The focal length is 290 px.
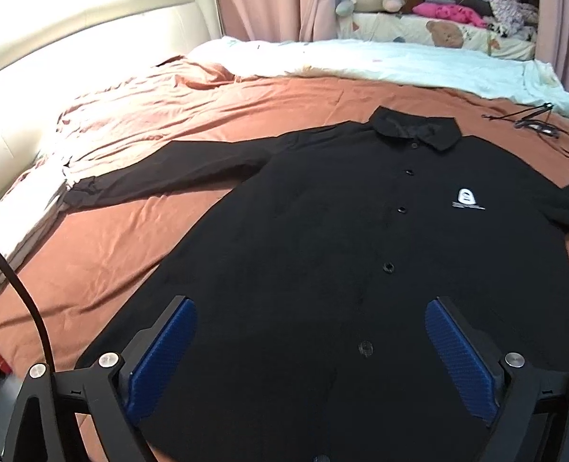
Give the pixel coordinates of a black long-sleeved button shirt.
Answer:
(338, 239)

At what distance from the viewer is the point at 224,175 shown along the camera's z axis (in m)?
0.545

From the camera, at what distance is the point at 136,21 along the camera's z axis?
0.958 metres

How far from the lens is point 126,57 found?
95.7cm

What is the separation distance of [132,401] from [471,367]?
100mm

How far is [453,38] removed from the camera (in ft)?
4.206

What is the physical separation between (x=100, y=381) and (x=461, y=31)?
2031 millimetres

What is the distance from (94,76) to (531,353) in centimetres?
137.9

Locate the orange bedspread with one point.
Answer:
[125,239]

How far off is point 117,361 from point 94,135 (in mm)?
962

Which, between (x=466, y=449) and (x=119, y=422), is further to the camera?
(x=466, y=449)

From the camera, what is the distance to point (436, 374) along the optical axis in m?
0.220

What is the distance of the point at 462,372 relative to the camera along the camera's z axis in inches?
3.02

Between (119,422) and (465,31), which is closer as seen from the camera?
(119,422)

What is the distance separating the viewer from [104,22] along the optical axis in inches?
32.07

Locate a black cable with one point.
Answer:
[547, 126]

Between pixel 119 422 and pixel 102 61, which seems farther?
pixel 102 61

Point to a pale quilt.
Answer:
(410, 64)

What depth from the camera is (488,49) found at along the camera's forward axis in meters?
1.211

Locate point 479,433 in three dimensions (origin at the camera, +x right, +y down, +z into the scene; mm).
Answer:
(158, 175, 164)

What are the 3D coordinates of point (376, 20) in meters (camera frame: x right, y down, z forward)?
(0.528, -1.273, 1.390)
